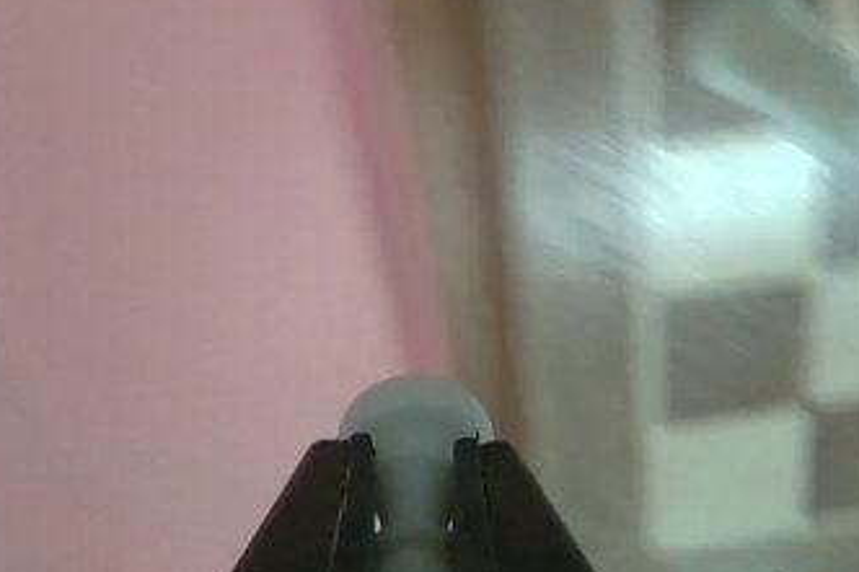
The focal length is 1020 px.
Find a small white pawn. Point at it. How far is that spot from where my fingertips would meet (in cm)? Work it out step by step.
Where the fingertips would meet: pixel (417, 502), depth ≈ 9.5 cm
Small white pawn: pixel (756, 42), depth ≈ 16.5 cm
Forward = object depth − fingertip depth = 16.5 − 9.5 = 7.0 cm
Right of the fingertips ≈ 5.6 cm
Down from the fingertips ≈ -5.0 cm
Total distance = √(forward² + right² + down²) = √(7.0² + 5.6² + (-5.0)²) = 10.3 cm
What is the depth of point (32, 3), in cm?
17.3
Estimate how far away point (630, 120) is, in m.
0.169
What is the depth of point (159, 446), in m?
0.212
